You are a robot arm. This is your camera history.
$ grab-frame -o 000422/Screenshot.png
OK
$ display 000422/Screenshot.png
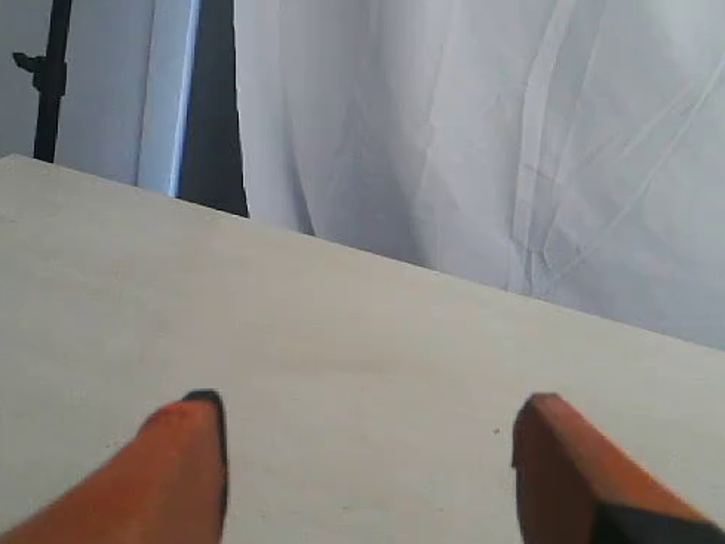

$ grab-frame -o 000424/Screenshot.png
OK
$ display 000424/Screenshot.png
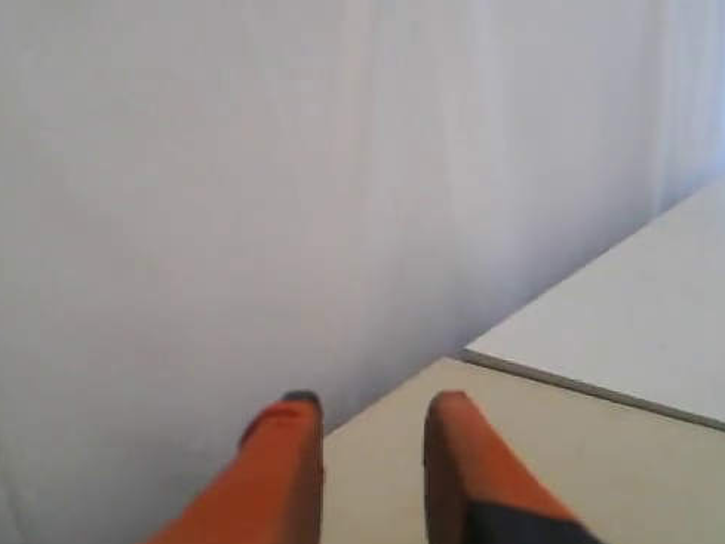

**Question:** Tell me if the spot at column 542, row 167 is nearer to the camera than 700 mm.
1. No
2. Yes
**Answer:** 1

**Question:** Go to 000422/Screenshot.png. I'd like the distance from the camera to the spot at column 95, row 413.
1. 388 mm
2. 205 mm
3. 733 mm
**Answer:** 1

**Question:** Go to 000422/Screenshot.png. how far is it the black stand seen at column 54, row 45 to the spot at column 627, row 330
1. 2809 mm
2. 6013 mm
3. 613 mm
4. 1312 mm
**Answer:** 3

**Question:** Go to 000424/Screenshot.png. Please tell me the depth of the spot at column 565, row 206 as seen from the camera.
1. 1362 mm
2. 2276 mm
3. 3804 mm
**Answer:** 1

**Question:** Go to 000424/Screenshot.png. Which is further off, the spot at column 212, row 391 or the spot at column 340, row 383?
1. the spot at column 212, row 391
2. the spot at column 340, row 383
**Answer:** 2

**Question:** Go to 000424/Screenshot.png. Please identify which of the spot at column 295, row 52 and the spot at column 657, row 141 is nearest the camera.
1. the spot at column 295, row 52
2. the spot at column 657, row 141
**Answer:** 1

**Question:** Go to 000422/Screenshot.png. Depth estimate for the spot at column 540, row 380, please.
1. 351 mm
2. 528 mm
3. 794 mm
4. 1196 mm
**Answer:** 2

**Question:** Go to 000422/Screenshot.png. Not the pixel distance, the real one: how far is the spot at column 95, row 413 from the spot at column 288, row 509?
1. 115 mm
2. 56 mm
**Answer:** 1

